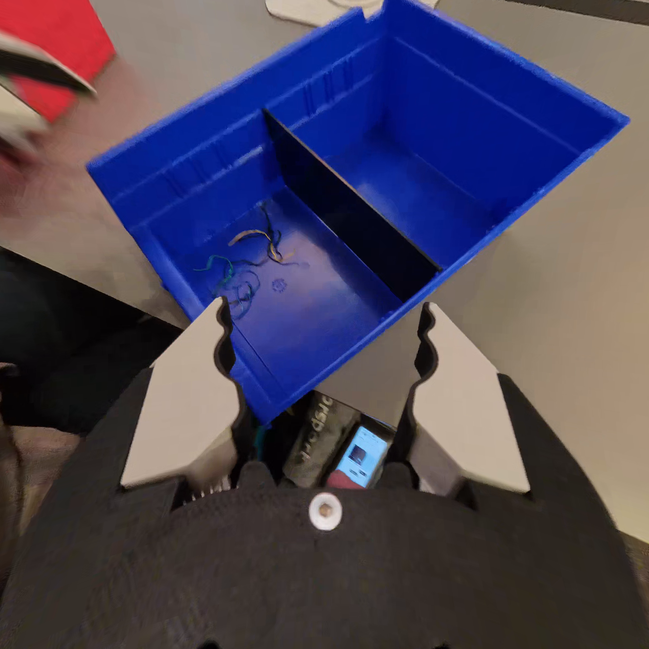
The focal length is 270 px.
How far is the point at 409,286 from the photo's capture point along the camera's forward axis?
0.709 ft

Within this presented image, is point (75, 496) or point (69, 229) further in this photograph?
point (69, 229)

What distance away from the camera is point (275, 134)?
0.769 feet

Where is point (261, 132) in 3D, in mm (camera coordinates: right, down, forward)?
(-54, -166, 236)

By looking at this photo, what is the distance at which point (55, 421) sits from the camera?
25.7cm

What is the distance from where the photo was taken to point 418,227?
0.268 metres

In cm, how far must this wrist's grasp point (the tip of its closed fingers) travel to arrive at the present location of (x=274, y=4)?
51.2

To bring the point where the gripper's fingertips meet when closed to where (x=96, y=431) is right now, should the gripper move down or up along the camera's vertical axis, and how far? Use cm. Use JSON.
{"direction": "down", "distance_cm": 4.1}

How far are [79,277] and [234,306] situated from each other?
0.168 metres

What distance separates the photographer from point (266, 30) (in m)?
0.382

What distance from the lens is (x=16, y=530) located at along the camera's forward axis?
0.654 ft

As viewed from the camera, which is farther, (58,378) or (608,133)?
(58,378)

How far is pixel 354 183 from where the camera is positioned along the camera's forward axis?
0.952 feet

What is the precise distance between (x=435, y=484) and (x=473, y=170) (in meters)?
0.288

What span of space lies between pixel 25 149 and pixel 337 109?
25.8cm

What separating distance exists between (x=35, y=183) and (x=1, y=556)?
369mm

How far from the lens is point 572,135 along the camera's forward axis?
18.7 cm

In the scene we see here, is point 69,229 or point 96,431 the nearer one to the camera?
point 96,431

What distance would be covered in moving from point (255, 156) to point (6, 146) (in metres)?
0.180

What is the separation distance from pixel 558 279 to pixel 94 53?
2.026 ft

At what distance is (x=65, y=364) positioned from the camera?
0.312m

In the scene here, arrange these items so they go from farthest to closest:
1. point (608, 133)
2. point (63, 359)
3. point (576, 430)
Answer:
1. point (63, 359)
2. point (576, 430)
3. point (608, 133)

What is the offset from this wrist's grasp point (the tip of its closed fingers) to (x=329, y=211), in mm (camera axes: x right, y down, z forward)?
(4, -88, 95)

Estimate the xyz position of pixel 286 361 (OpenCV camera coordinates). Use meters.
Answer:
(-0.033, 0.032, 0.237)

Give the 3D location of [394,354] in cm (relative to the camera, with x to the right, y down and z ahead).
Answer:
(6.1, 2.6, 23.5)

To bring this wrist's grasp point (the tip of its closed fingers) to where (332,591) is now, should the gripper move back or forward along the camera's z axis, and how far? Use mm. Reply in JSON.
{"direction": "back", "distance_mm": 112}

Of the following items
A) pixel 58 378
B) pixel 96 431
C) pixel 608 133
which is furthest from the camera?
pixel 58 378
